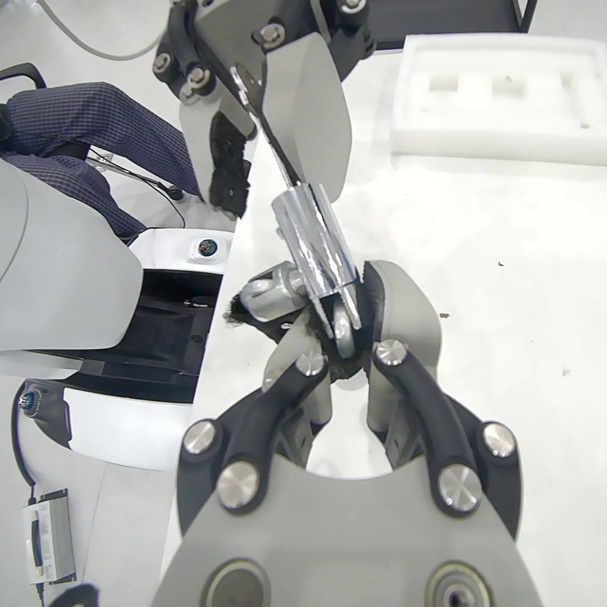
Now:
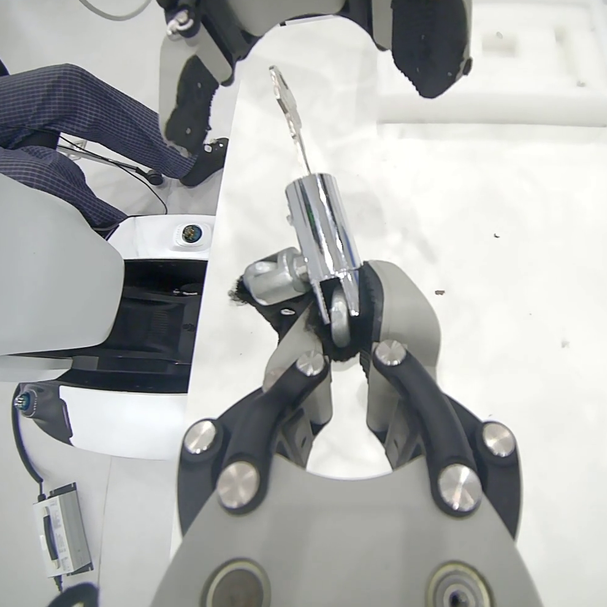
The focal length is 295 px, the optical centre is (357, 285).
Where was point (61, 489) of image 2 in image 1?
[52, 494]
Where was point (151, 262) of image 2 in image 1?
[166, 272]
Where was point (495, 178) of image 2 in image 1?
[501, 210]
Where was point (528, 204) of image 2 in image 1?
[532, 235]
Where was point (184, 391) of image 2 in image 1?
[189, 402]
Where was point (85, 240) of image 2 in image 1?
[110, 246]
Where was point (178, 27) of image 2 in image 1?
moved
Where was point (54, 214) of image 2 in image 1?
[84, 221]
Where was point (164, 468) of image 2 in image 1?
[157, 478]
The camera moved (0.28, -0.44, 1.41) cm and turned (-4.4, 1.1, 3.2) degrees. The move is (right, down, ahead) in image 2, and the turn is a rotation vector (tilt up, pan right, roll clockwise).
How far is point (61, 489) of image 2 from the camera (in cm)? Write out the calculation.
In image 1: (52, 494)
Lens distortion: too large to triangulate
Depth ≈ 91.1 cm
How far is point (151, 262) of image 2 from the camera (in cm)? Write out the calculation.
In image 1: (166, 272)
Lens distortion: small
With the camera's turn undone = (166, 272) rotated by (4.4, -1.1, -3.2) degrees = (156, 260)
Disparity in x = 156 - 151 = 5 px, too small to triangulate
Depth ≈ 72.1 cm
